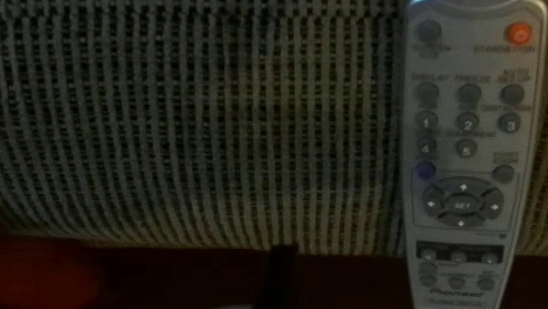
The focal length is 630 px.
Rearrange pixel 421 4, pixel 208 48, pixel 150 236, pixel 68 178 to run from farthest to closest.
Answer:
pixel 150 236, pixel 68 178, pixel 208 48, pixel 421 4

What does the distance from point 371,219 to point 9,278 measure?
212 mm

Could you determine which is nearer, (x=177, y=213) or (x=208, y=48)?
(x=208, y=48)

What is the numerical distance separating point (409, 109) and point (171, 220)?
0.109 m

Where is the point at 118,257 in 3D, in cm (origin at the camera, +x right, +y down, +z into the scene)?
(-10.3, 6.9, 43.6)

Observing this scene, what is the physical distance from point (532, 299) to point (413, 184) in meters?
0.274

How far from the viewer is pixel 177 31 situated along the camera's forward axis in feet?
0.704

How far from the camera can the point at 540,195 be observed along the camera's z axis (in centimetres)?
23.8

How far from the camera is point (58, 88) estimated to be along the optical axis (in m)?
0.224

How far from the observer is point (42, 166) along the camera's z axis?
9.50 inches

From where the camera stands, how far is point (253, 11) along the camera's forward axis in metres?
0.214

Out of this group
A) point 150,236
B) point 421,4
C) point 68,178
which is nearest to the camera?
point 421,4

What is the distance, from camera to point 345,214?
254 mm

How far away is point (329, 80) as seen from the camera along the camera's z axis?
22.2cm

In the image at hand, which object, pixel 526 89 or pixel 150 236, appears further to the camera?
pixel 150 236

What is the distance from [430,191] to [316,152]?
4.5 cm

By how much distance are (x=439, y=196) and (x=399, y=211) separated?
31 mm

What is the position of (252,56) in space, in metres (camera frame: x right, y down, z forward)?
(-0.007, -0.033, 0.218)

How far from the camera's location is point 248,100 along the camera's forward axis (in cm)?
22.5

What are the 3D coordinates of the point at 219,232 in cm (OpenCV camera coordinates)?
(-2.3, 3.3, 26.8)

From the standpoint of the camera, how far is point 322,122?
22.8cm

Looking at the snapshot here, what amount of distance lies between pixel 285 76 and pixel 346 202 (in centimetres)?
5.9

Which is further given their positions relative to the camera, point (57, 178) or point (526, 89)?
point (57, 178)
